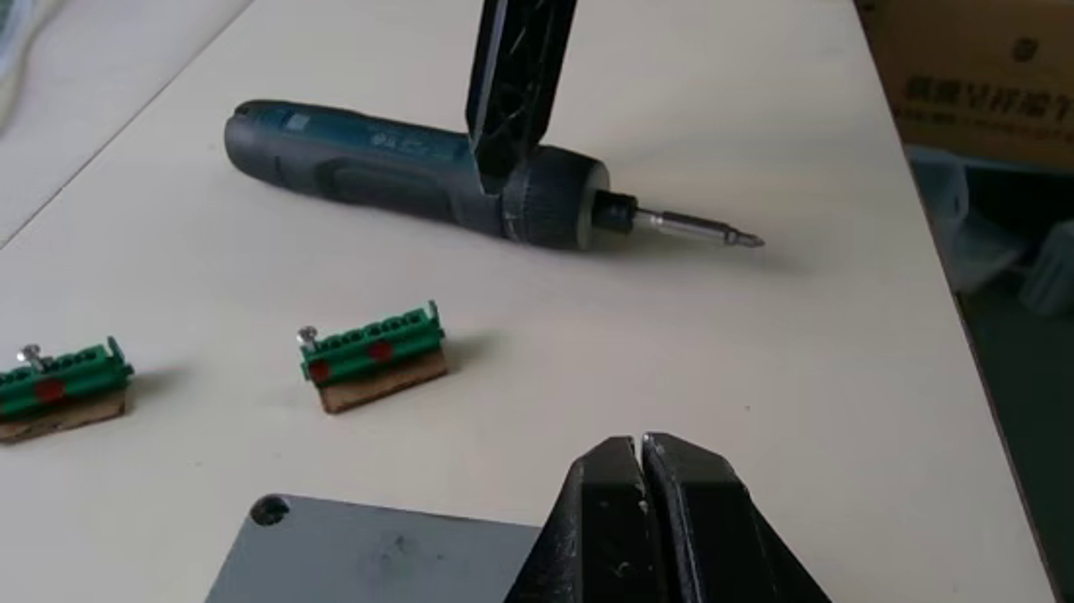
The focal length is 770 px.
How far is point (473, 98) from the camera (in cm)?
25.8
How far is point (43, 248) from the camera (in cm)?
31.9
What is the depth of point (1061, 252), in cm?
123.7
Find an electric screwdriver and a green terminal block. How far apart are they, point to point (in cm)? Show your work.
Electric screwdriver: pixel (330, 153), depth ≈ 31.6 cm
Green terminal block: pixel (47, 385), depth ≈ 24.7 cm
Difference across the image ≈ 12.1 cm
Depth difference = 31.6 − 24.7 = 6.9 cm
Distance = √(difference across the image² + depth difference²) = √(12.1² + 6.9²) = 13.9 cm
